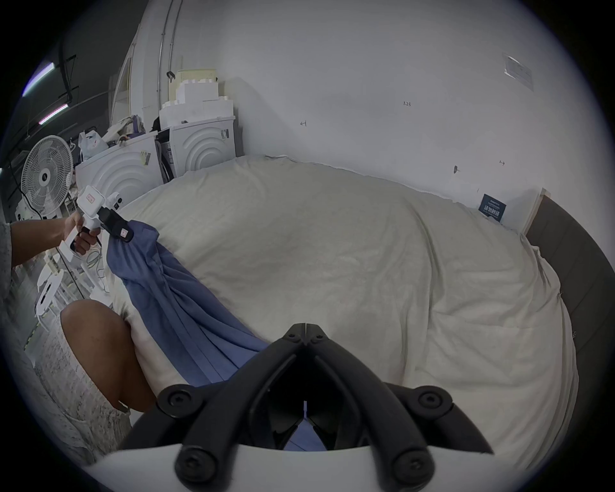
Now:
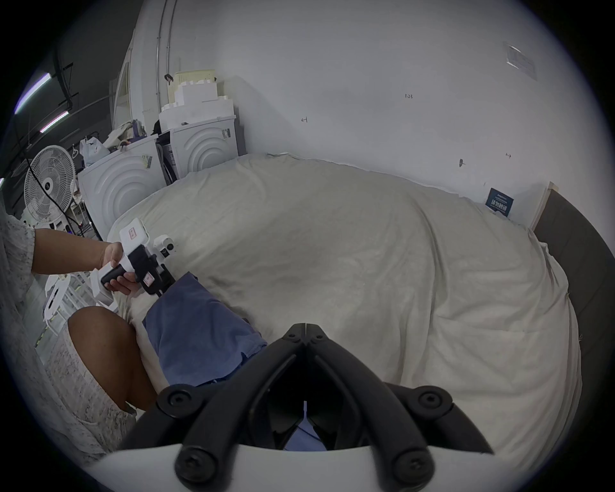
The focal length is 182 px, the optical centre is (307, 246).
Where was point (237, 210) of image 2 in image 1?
[237, 209]
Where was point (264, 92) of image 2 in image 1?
[265, 94]
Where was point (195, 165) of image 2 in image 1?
[192, 165]
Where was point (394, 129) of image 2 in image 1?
[391, 135]
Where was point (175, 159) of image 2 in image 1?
[173, 157]
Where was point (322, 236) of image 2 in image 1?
[322, 236]
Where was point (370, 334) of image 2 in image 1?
[372, 329]
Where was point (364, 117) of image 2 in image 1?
[362, 123]
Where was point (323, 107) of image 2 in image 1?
[322, 111]
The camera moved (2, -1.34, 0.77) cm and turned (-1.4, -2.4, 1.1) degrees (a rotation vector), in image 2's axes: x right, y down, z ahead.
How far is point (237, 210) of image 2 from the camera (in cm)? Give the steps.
In image 1: (237, 209)
Lens distortion: small
Corrected for the turn = (237, 209) rotated by (1.4, 2.4, -1.1) degrees = (245, 206)
Parallax in x = 245 − 237 = 8 px, too small to triangulate
Estimated depth ≈ 54.4 cm
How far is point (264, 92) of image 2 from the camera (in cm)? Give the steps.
In image 1: (265, 94)
Lens distortion: too large to triangulate
Estimated depth ≈ 102.7 cm
